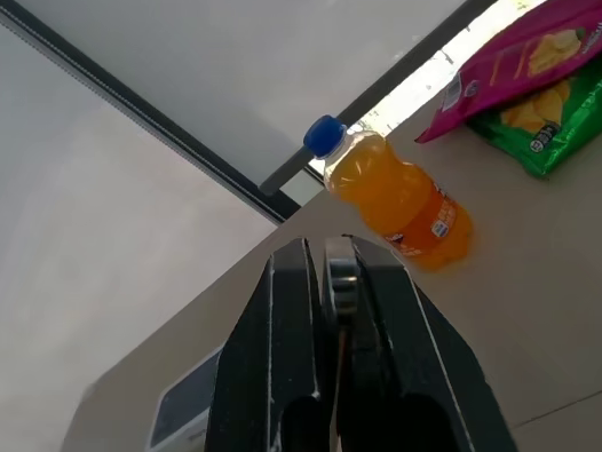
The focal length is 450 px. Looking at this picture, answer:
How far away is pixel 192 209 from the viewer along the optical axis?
0.893 meters

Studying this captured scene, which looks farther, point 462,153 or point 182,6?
point 182,6

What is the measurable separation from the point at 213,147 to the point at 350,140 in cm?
50.7

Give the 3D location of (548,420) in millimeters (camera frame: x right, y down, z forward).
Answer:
(141, 111, 261)

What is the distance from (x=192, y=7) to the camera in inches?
25.65

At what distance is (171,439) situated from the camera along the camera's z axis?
0.483 m

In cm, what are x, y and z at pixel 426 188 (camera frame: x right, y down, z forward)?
(9.6, -2.9, 35.0)

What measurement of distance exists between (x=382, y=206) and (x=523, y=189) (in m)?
0.123

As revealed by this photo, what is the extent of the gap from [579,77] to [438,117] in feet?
0.435

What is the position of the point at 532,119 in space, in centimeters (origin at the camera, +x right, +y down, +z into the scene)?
(18.8, -8.7, 37.0)

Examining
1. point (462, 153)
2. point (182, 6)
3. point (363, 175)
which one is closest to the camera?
point (363, 175)

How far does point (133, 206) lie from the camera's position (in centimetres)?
88.3

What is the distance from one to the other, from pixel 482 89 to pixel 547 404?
27.2 centimetres

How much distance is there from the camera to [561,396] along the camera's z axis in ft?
0.868

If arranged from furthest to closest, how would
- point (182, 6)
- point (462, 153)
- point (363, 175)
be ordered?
point (182, 6), point (462, 153), point (363, 175)

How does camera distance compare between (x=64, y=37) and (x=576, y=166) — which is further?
(x=64, y=37)

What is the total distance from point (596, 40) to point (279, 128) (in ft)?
1.642

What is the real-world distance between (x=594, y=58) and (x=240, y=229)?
2.222ft

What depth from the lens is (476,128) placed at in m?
0.443

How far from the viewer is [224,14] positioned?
0.654m

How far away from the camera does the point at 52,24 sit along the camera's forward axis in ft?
2.223

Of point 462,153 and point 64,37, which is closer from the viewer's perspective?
point 462,153

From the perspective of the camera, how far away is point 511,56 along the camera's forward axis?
1.327ft
